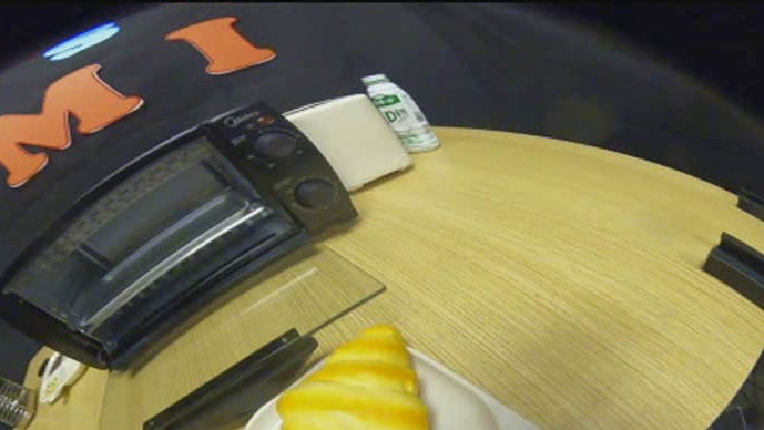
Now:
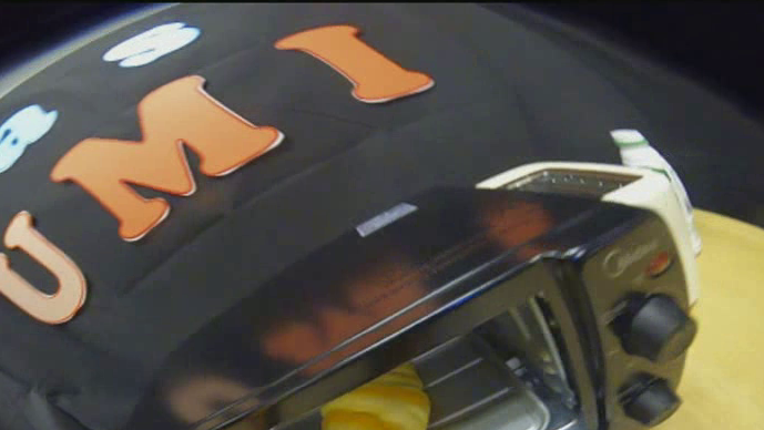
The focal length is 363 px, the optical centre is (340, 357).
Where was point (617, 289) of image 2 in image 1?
[248, 138]
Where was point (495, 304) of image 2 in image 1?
[193, 153]
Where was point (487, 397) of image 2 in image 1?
[226, 226]
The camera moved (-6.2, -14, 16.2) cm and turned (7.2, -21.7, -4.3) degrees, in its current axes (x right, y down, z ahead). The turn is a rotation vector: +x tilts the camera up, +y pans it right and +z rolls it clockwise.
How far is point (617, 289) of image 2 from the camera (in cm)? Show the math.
In image 1: (248, 138)
Lens distortion: too large to triangulate
Depth ~ 9.9 cm
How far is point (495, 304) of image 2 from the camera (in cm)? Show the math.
In image 1: (193, 153)
Lens distortion: too large to triangulate
Depth ~ 11.8 cm
